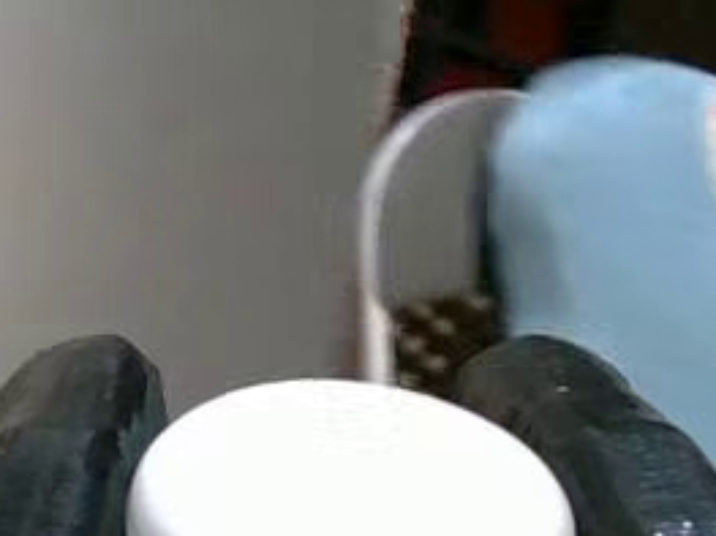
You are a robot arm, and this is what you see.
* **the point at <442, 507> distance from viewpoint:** 6.7 cm
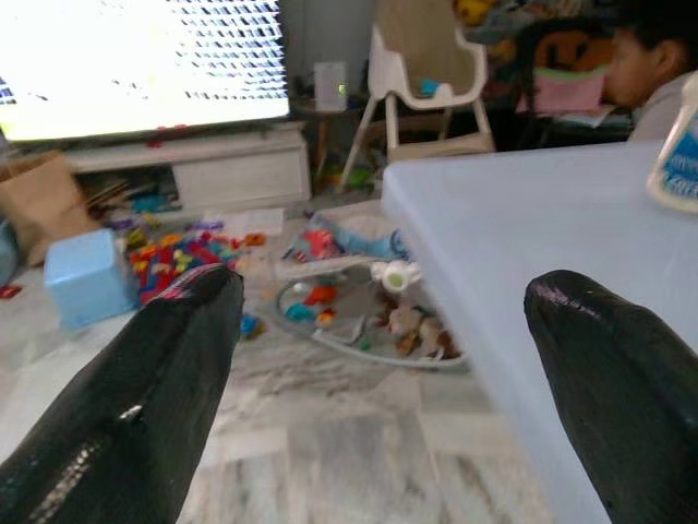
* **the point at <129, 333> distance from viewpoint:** 6.9 cm
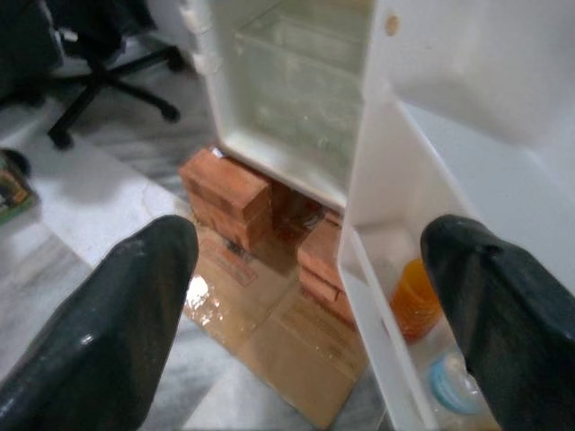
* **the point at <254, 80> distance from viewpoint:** 76.8 cm
